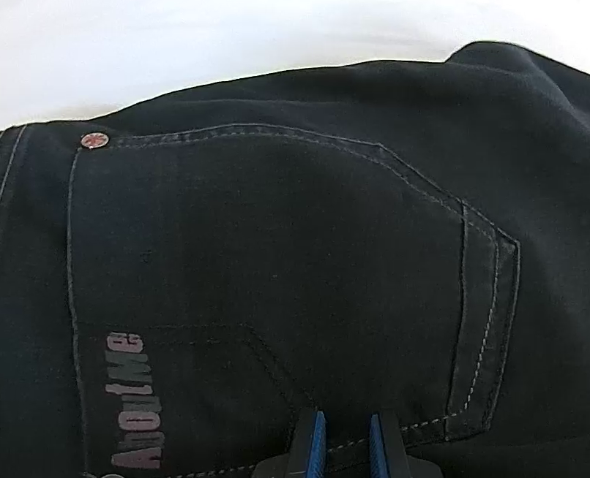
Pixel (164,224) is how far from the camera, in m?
Approx. 0.138 m
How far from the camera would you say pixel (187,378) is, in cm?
Approx. 11.9 cm
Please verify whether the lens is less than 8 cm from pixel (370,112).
No
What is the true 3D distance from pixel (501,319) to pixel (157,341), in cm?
Approx. 10.4 cm
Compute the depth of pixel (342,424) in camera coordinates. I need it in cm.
Approx. 11.5 cm
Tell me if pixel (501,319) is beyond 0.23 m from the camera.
No
